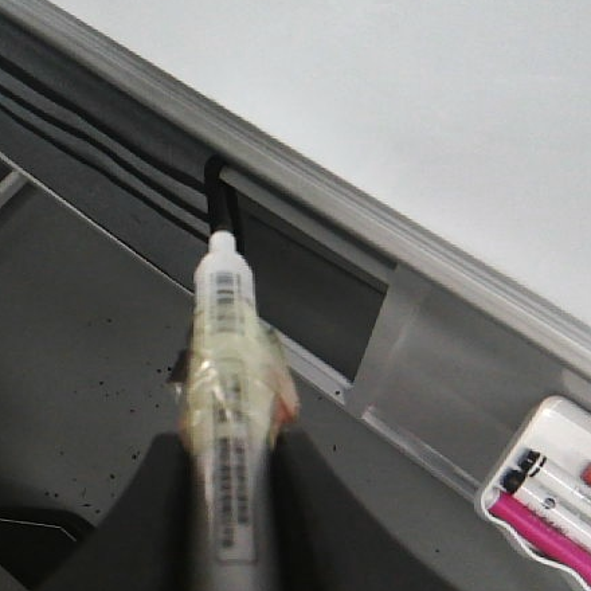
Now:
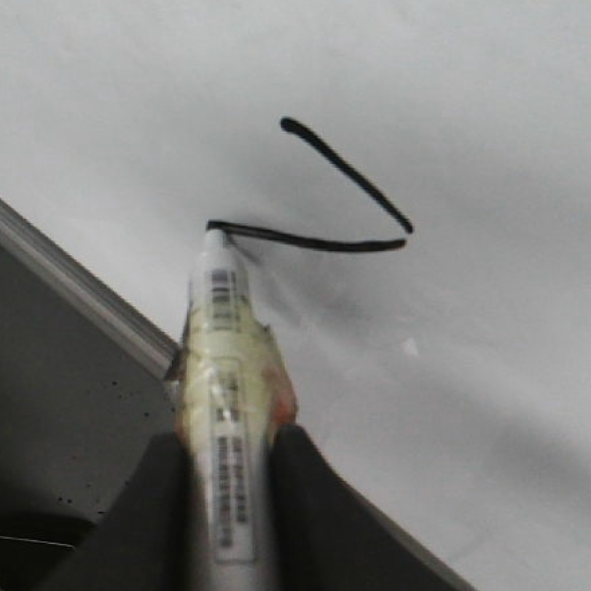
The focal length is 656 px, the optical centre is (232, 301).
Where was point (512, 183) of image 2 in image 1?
out of view
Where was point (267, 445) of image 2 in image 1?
on the gripper
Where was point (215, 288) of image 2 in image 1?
moved
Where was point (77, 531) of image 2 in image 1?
[62, 521]
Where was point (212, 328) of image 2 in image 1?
moved
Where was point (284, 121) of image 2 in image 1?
out of view
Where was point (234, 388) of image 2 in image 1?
moved
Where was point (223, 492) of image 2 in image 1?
moved
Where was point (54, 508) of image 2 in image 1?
[40, 500]
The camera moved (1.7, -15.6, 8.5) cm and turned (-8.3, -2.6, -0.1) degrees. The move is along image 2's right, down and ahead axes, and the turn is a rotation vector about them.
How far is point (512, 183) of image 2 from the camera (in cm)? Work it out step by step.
Same point in image 1: out of view, so can't triangulate
Estimated depth ≈ 12.0 cm
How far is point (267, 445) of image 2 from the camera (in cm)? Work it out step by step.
Same point in image 1: it moves with the camera, so can't triangulate
Estimated depth ≈ 11.0 cm
